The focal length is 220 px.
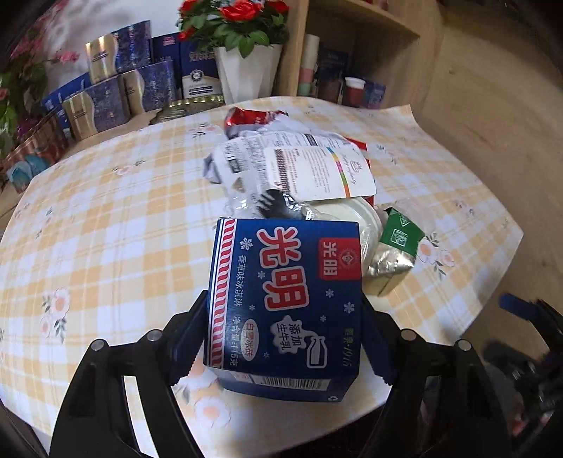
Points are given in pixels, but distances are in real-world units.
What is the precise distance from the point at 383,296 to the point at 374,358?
5.06 inches

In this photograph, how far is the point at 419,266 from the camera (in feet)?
0.70

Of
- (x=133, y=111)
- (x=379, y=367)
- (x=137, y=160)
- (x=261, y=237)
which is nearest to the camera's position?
(x=379, y=367)

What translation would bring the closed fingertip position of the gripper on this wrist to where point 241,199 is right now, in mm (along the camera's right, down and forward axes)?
(-36, -67, 67)

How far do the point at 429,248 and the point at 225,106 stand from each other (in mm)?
521

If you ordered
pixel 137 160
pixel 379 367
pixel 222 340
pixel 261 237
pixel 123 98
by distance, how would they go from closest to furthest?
pixel 379 367 < pixel 222 340 < pixel 261 237 < pixel 137 160 < pixel 123 98

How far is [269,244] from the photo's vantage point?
0.11 metres

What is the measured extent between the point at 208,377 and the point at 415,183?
407 mm

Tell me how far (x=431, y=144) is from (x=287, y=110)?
17.27 inches

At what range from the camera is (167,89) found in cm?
50.7

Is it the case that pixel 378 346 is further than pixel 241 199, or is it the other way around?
pixel 241 199

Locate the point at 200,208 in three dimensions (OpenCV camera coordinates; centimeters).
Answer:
(-9.2, -3.0, 23.9)

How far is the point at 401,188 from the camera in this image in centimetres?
30.7

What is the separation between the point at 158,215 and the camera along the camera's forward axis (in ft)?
0.74

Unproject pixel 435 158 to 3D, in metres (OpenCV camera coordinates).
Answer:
(0.402, -0.197, 0.429)

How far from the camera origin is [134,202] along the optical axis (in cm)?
23.6

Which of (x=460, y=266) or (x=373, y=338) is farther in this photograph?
(x=460, y=266)

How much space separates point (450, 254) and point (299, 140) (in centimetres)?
25.2

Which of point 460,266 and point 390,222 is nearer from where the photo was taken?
point 390,222

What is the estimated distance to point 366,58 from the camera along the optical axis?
2.033ft

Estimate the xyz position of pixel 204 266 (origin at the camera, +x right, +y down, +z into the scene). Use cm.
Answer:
(-7.0, 3.0, 19.3)

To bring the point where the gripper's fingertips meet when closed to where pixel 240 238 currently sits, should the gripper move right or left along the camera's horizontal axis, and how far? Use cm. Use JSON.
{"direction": "left", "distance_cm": 2.1}

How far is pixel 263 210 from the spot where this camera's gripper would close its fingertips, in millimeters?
84

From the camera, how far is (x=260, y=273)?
10.8 cm

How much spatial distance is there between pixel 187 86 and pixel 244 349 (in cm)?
79.3

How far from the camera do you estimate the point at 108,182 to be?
0.852ft

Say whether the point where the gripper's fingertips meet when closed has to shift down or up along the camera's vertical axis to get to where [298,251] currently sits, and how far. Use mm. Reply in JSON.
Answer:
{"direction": "up", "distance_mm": 26}
